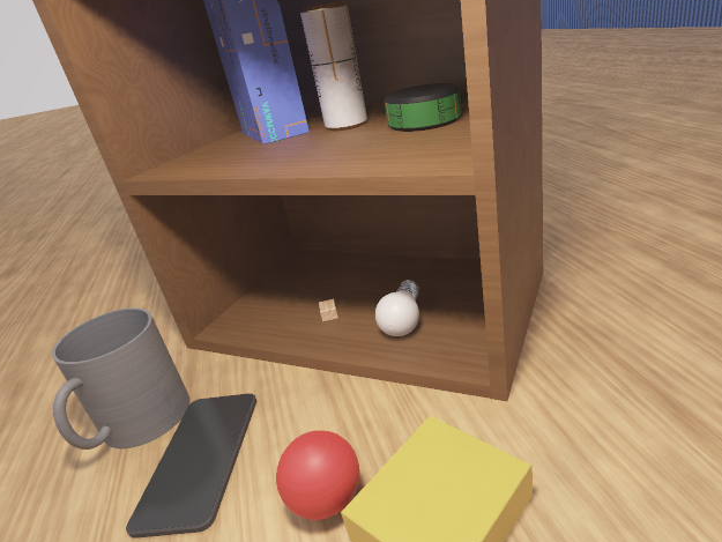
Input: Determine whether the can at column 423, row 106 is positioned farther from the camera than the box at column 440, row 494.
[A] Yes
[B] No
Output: [A] Yes
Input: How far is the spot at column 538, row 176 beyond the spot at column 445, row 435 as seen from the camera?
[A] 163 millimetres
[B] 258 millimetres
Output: [A] 163 millimetres
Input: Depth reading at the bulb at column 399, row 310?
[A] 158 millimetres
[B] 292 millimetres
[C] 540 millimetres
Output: [C] 540 millimetres
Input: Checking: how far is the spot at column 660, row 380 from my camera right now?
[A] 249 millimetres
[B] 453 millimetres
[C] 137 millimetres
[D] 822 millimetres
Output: [B] 453 millimetres
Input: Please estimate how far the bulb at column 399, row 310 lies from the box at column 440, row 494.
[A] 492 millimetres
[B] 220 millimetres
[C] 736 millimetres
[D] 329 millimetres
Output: [B] 220 millimetres
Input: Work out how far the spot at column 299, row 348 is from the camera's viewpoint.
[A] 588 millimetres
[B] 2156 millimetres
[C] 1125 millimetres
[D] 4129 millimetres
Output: [A] 588 millimetres
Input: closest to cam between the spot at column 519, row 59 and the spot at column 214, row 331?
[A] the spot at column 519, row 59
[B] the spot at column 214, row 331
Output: [A] the spot at column 519, row 59
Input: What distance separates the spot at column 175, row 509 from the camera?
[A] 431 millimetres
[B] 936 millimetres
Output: [A] 431 millimetres
